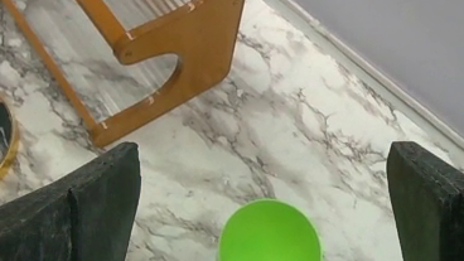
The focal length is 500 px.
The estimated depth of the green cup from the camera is 45.5 cm.
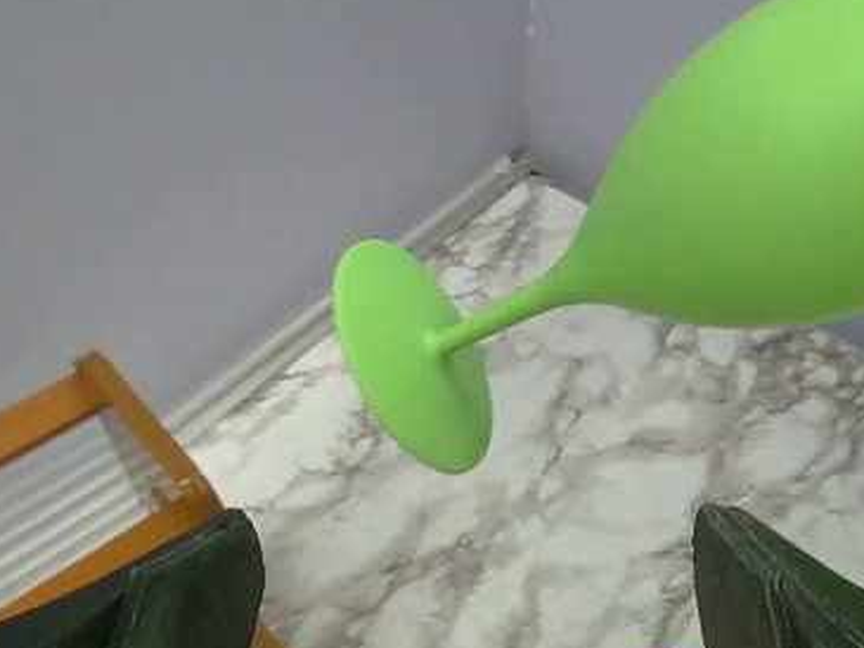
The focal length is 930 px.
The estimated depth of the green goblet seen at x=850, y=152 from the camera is 18.8 cm.
